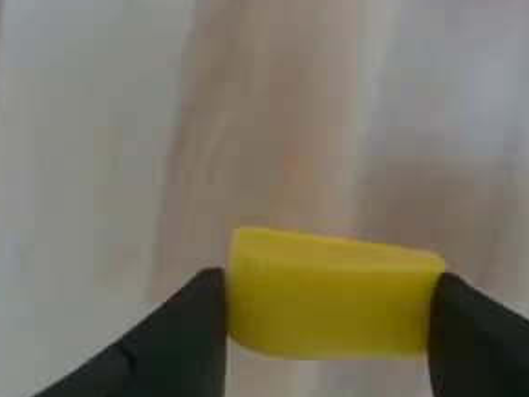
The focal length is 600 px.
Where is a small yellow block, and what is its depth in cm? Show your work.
Pixel: (328, 293)
Opposite edges: (323, 358), (339, 238)
Apparent size = √((339 - 323)² + (358 - 238)²) = 121 px
Real size ≈ 2.1 cm
Depth = focal length · real size / apparent size = 600 · 2.1 / 121 = 10.4 cm
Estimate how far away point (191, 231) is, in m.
0.140
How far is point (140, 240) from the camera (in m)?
0.141
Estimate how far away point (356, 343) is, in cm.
9.9
